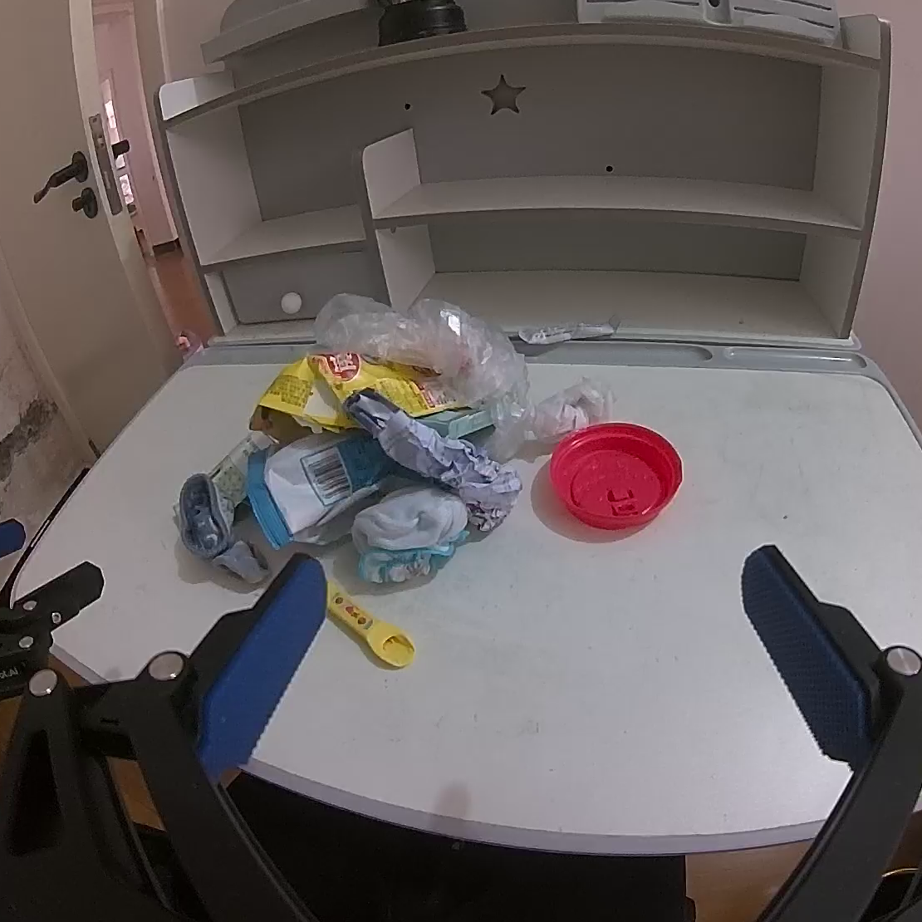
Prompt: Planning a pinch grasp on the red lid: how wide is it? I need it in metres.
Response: 0.089 m

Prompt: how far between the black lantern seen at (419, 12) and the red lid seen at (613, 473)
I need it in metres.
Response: 0.459 m

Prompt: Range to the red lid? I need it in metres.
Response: 0.347 m

